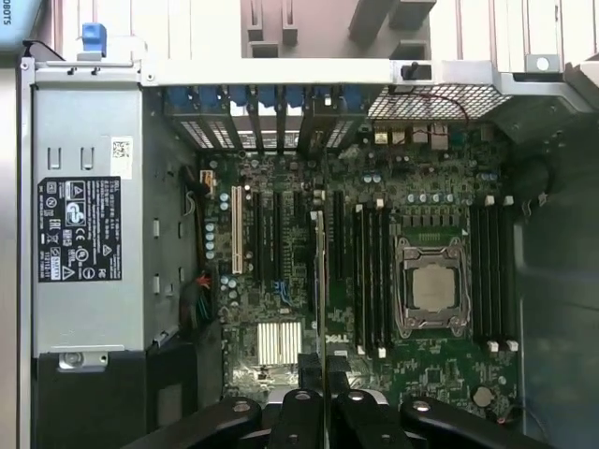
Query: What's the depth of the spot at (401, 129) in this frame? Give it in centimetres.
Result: 36.9
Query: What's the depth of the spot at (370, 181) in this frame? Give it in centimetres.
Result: 37.5
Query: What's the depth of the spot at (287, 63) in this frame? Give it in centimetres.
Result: 23.0
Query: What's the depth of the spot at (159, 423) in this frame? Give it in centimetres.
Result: 23.8
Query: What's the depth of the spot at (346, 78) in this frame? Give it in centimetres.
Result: 23.2
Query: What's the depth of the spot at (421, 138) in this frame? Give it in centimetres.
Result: 35.9
